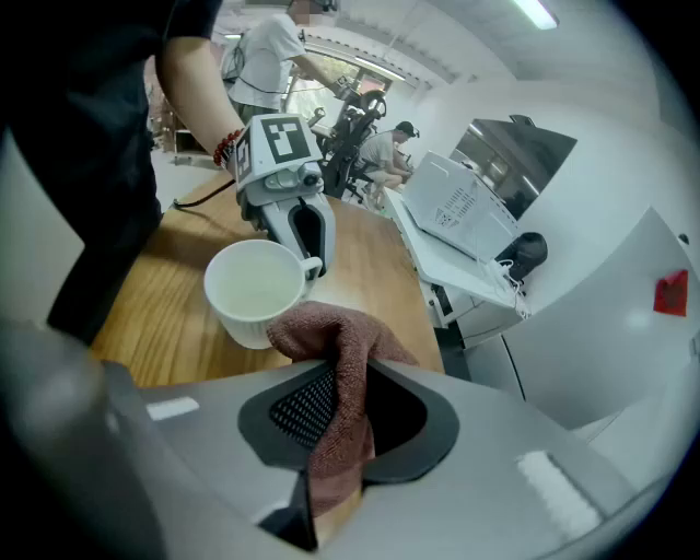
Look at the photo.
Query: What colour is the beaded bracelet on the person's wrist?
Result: Dark red
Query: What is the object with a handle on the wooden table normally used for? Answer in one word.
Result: Drinking
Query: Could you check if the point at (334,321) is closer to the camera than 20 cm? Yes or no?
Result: yes
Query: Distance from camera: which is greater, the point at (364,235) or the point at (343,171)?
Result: the point at (343,171)
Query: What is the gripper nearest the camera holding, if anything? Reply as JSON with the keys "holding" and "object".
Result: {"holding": true, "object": "brown towel"}
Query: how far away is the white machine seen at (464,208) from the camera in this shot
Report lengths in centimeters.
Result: about 47.0 cm
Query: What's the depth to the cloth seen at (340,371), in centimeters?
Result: about 8.9 cm
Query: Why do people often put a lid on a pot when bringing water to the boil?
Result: A lid keeps the heat in, so the water boils sooner and less energy is wasted.
